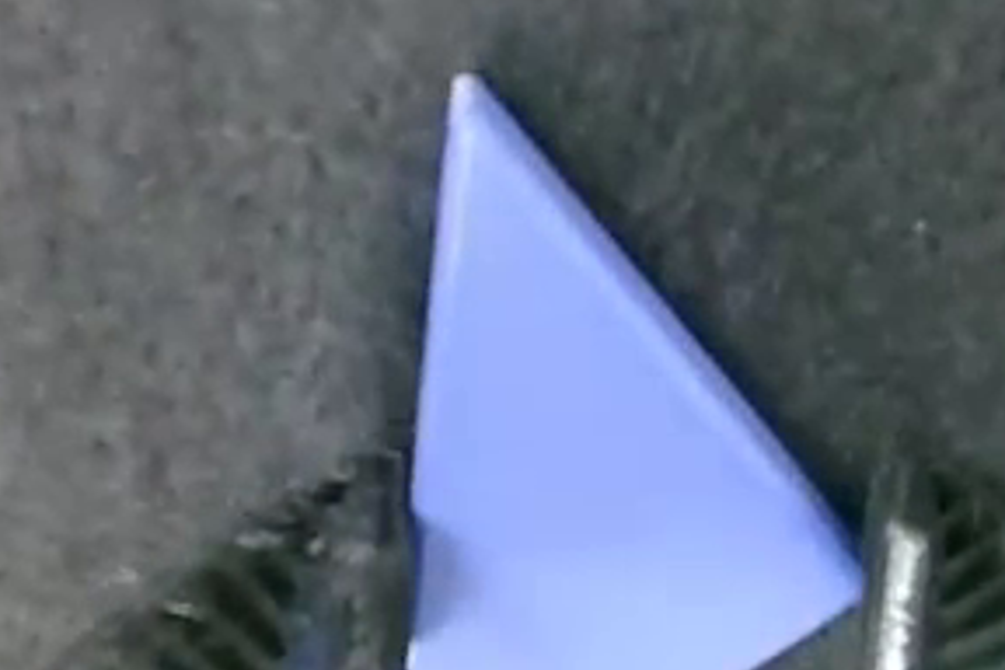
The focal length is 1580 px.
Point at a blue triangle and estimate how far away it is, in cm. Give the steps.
Position in the image: (629, 546)
Edge pixels: (414, 485), (837, 528)
Span in the image = √((837 − 414)² + (528 − 485)²) = 425 px
Actual span ≈ 3.0 cm
Depth = focal length × actual span / span in the image = 1580 × 3.0 / 425 = 11.2 cm
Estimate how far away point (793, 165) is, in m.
0.107
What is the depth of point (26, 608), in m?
0.124
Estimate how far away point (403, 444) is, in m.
0.115
